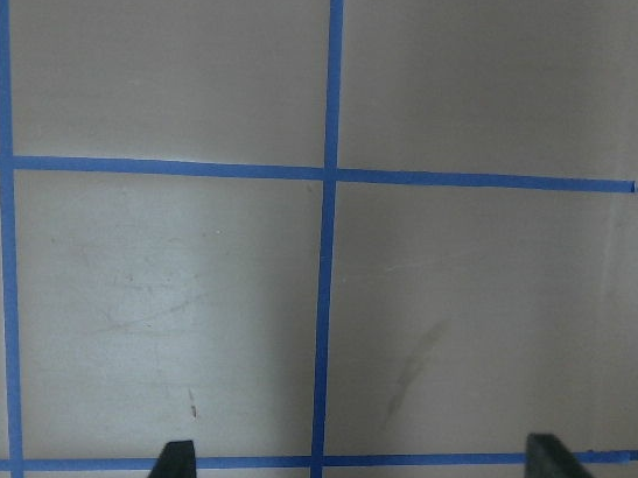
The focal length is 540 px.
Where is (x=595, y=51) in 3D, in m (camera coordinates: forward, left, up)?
(0.437, -0.222, 0.150)

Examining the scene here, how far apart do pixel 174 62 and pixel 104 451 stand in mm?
314

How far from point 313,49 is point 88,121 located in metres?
0.18

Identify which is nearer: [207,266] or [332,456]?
[207,266]

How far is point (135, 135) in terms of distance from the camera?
408 mm

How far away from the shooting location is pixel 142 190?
41.3cm

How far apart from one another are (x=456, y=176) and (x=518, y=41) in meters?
0.12

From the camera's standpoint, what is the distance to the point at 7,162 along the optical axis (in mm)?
401

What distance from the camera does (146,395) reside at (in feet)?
1.42

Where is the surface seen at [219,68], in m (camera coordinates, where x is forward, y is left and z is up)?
(0.409, 0.075, 0.128)

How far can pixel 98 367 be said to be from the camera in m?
0.42

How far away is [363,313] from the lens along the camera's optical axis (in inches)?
17.40

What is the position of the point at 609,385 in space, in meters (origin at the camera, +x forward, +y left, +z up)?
(0.472, -0.256, -0.129)

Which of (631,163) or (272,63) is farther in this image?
(631,163)

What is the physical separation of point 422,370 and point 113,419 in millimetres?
257

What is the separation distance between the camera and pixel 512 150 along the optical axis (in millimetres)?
439

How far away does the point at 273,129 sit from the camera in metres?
0.42

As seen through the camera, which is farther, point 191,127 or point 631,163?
point 631,163

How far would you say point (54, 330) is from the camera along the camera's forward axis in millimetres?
418

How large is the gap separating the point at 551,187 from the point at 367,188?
15.3 centimetres

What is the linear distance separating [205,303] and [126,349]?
72 mm
